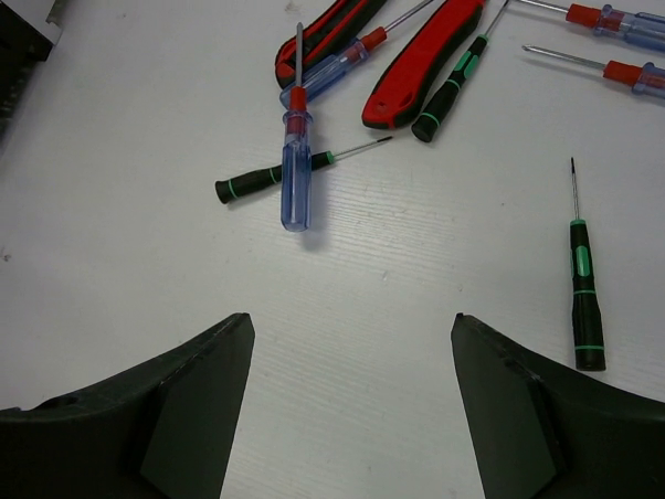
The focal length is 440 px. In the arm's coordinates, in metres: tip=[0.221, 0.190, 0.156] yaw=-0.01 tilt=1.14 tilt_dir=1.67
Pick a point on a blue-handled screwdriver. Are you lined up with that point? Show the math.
Blue-handled screwdriver: pixel (295, 215)
Where the gripper would land if lowered straight down: (407, 354)
Offset right in the image ~ -0.072 m
Offset up in the image ~ 0.096 m
Image right, in the arm's axes = (cos(yaw), sin(yaw)) = (cos(-0.01), sin(-0.01)) = (1.000, -0.010)
Image up, in the arm's axes = (-sin(yaw), cos(yaw)) = (0.010, 1.000)
Move = offset right * image right + offset up * image up = -0.072 * (1.000, -0.010) + 0.096 * (0.010, 1.000) = (-0.071, 0.097) m
Target = tip + move = (0.221, 0.190) + (-0.071, 0.097) = (0.150, 0.287) m
Distance to move = sqrt((-0.071)**2 + 0.097**2) = 0.120 m
Lined up (within 0.02 m)? 0.120 >= 0.02, so no
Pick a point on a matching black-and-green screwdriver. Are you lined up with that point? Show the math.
Matching black-and-green screwdriver: pixel (431, 120)
Where the gripper would land if lowered straight down: (407, 354)
Offset right in the image ~ 0.026 m
Offset up in the image ~ 0.168 m
Image right, in the arm's axes = (cos(yaw), sin(yaw)) = (cos(-0.01), sin(-0.01)) = (1.000, -0.010)
Image up, in the arm's axes = (-sin(yaw), cos(yaw)) = (0.010, 1.000)
Move = offset right * image right + offset up * image up = 0.026 * (1.000, -0.010) + 0.168 * (0.010, 1.000) = (0.028, 0.168) m
Target = tip + move = (0.221, 0.190) + (0.028, 0.168) = (0.249, 0.358) m
Distance to move = sqrt(0.028**2 + 0.168**2) = 0.170 m
Lined up (within 0.02 m)? 0.170 >= 0.02, so no
